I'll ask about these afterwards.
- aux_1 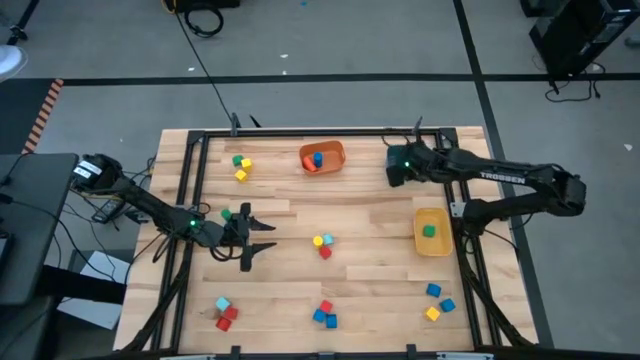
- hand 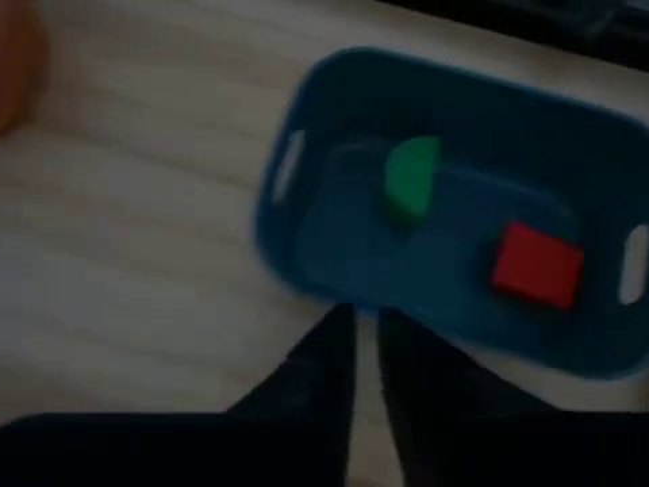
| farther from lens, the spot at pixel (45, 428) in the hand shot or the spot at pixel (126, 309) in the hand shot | The spot at pixel (126, 309) in the hand shot |
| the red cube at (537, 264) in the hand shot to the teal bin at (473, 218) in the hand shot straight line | 4 cm |
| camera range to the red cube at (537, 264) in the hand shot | 20 cm |
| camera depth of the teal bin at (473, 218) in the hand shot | 22 cm |
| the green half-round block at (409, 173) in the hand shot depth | 20 cm |
